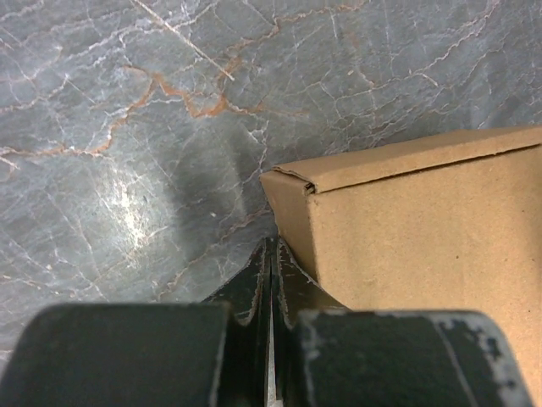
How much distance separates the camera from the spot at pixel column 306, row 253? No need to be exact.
4 in.

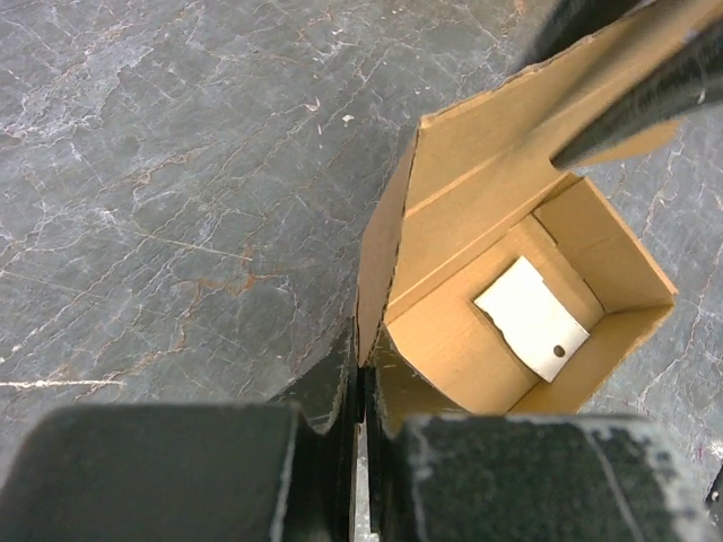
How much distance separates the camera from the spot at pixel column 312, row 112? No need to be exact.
12 in.

